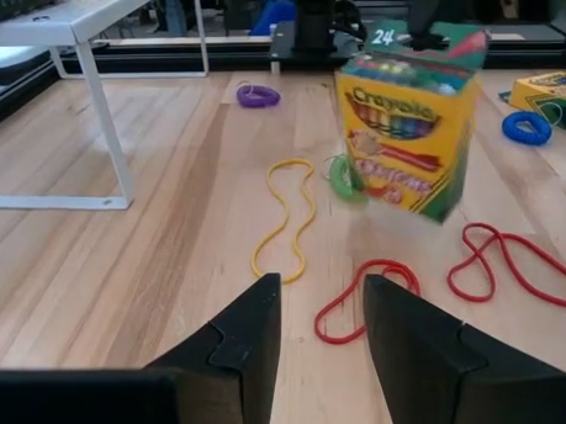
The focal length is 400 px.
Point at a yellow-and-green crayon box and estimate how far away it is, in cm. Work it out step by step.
Location: (406, 93)
Edge pixels: (339, 103), (472, 126)
Span in the image = sqrt((472 - 339)^2 + (126 - 103)^2) = 135 px
True span ≈ 7.6 cm
Distance from the camera = focal length * true span / span in the image = 400 * 7.6 / 135 = 22.5 cm
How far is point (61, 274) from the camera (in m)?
0.265
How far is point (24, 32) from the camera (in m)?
0.233
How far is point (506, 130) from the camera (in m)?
0.398
